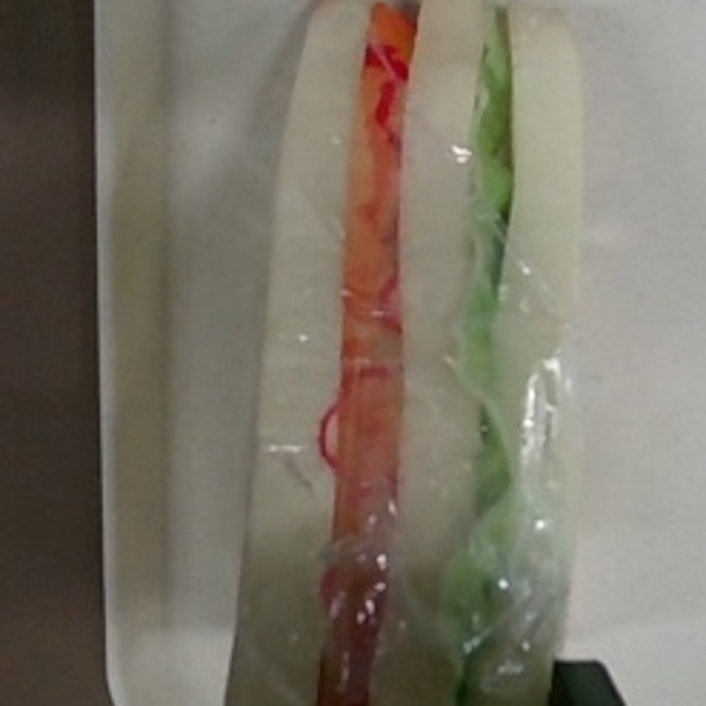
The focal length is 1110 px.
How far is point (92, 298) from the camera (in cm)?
23.3
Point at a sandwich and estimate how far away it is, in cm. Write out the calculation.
Position in the image: (413, 461)
Opposite edges: (255, 445), (568, 473)
Apparent size = √((568 - 255)² + (473 - 445)²) = 314 px
Actual size ≈ 4.4 cm
Depth = focal length · actual size / apparent size = 1110 · 4.4 / 314 = 15.6 cm
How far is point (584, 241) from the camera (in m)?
0.227
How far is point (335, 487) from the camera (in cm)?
15.3
